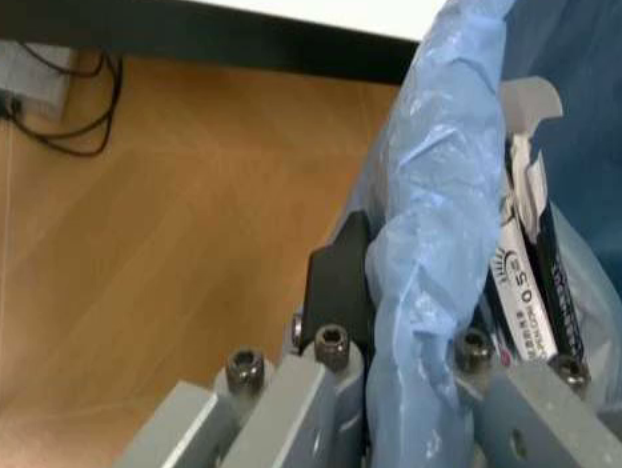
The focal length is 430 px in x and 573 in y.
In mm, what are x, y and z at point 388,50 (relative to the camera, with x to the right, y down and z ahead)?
(33, -59, 182)

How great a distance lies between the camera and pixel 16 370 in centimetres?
76.4

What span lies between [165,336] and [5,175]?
0.37m

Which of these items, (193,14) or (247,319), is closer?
(193,14)

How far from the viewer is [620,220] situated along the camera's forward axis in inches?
7.74

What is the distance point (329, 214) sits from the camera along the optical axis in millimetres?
1053

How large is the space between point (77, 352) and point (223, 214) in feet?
1.11

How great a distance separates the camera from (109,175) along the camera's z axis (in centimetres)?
91.2

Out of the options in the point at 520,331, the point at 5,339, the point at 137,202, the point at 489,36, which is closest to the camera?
the point at 489,36

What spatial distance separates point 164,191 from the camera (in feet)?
3.08

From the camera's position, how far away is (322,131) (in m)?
1.12

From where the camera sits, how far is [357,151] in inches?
44.30

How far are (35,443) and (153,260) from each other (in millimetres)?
300

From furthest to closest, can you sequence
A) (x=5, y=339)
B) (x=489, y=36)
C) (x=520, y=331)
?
1. (x=5, y=339)
2. (x=520, y=331)
3. (x=489, y=36)

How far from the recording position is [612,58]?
0.16 meters

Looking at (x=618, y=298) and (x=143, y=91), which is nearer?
(x=618, y=298)

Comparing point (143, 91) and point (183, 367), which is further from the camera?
point (143, 91)

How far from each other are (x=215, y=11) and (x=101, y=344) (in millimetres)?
772

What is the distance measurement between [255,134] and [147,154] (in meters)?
0.24

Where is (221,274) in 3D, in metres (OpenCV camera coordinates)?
(-0.184, 0.064, 0.926)

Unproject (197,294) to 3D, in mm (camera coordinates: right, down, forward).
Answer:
(-227, 92, 898)

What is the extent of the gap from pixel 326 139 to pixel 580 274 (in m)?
0.94

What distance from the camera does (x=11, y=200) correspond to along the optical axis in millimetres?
839
